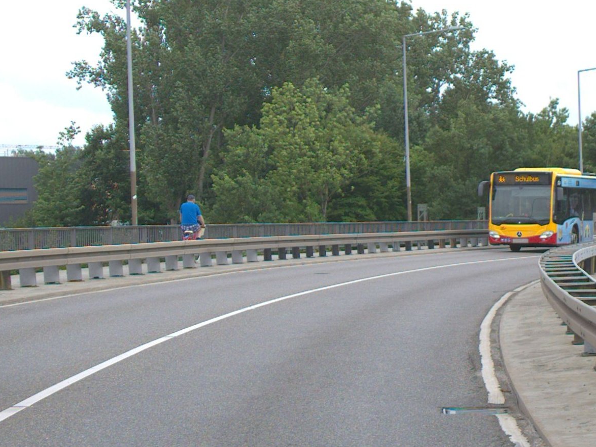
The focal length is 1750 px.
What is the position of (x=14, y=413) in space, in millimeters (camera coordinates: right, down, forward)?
(-2024, 1346, 12433)

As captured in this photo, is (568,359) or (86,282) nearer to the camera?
(568,359)

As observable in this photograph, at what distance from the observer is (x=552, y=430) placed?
11674 millimetres

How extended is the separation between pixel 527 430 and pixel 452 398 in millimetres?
2263

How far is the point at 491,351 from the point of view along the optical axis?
709 inches

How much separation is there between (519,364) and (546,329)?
140 inches

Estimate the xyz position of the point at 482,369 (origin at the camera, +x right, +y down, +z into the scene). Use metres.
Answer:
(1.72, 1.35, 16.35)

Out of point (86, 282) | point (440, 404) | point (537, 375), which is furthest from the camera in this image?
point (86, 282)

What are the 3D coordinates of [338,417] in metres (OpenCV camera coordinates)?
(0.29, 1.39, 12.57)

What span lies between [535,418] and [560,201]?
52728mm

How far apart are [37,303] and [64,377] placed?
36.6 ft

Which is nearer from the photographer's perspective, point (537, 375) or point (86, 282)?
point (537, 375)

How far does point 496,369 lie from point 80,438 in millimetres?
5857

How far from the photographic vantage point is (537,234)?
6365 cm

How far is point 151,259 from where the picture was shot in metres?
36.8

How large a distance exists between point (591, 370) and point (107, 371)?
4255mm

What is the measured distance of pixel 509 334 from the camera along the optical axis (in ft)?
66.0

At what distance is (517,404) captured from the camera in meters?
13.6

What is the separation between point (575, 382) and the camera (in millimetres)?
14357

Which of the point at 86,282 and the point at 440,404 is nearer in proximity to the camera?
the point at 440,404

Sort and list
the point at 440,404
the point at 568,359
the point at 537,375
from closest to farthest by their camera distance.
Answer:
1. the point at 440,404
2. the point at 537,375
3. the point at 568,359

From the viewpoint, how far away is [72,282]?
31.6 metres

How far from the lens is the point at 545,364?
16.1 m
